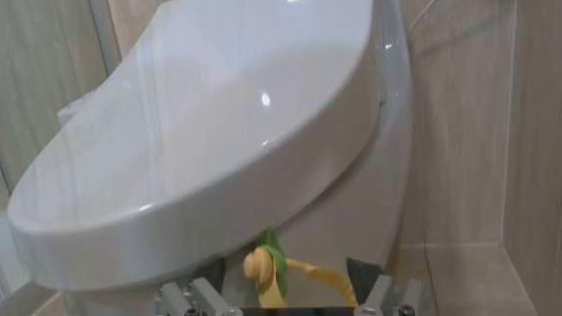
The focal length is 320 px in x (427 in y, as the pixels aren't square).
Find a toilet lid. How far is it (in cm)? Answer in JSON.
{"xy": [235, 49], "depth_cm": 38.7}
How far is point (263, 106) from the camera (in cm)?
26.7
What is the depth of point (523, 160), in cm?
71.3
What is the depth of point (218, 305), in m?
0.138
